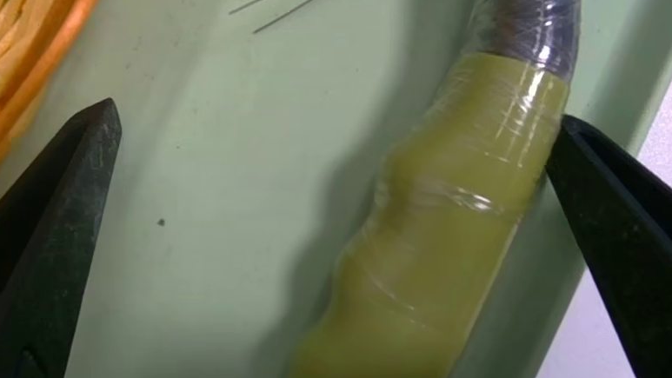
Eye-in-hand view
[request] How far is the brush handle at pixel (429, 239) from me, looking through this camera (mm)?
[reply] Around 102 millimetres.
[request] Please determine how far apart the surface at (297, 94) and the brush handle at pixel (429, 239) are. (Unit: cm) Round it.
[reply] I get 5 centimetres.
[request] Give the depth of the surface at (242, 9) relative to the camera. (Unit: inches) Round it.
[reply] 5 inches from the camera.
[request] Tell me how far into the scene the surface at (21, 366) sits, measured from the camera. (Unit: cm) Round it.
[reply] Close to 7 centimetres.
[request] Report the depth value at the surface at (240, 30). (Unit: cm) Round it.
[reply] The camera is 12 centimetres from the surface at (240, 30).
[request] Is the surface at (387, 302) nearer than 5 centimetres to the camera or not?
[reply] No.
